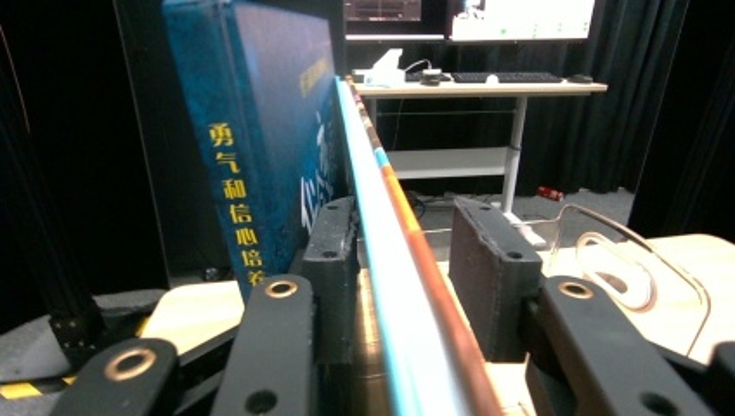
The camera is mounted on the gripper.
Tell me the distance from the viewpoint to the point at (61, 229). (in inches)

42.8 in

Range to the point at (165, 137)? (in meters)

1.268 m

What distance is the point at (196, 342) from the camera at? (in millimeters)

388 mm

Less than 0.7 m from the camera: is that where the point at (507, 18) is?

No

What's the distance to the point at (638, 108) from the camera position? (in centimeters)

223.9 cm

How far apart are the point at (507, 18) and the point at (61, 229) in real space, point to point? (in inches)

71.4 in

